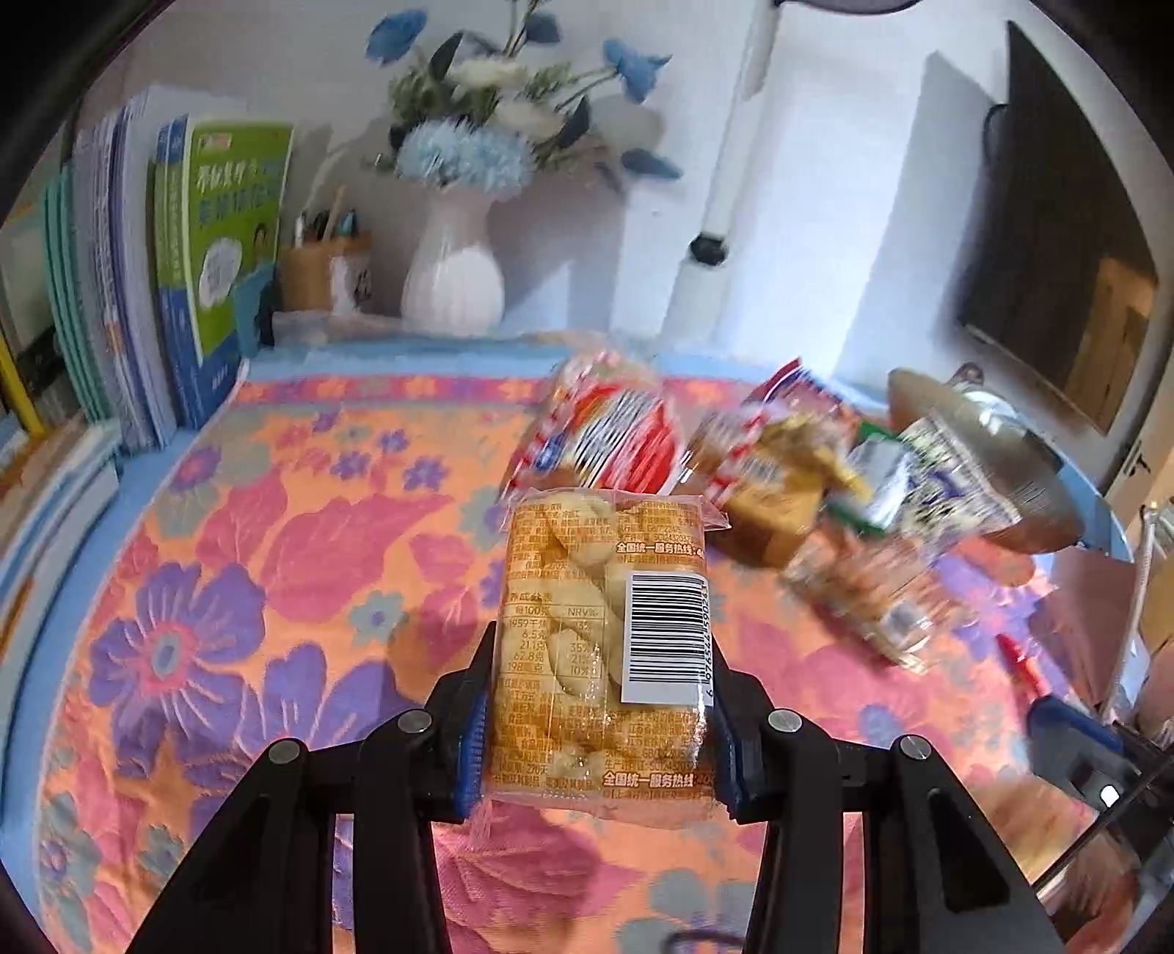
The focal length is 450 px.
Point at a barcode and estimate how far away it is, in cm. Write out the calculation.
Pixel: (666, 624)
Opposite edges: (624, 637), (710, 639)
Apparent size = sqrt((710 - 624)**2 + (639 - 637)**2) = 86 px
True size ~ 1.8 cm
Distance from the camera = focal length * true size / apparent size = 450 * 1.8 / 86 = 9.4 cm
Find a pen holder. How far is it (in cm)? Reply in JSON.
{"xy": [323, 276], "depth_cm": 29.7}
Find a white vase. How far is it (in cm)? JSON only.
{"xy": [454, 289], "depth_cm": 32.8}
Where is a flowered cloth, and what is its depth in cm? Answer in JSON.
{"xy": [315, 564], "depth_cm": 19.0}
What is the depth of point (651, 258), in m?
0.42
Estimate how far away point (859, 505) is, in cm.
25.0
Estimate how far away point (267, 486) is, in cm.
22.0
